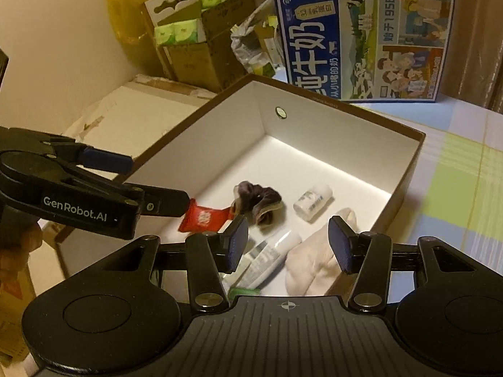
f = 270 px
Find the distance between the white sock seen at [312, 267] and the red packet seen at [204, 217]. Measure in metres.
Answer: approx. 0.154 metres
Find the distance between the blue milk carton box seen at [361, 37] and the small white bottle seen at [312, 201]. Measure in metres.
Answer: approx. 0.258 metres
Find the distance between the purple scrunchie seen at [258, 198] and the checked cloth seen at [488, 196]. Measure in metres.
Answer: approx. 0.320 metres
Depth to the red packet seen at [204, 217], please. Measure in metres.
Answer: approx. 0.318 metres
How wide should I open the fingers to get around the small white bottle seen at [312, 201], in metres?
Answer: approx. 0.031 metres
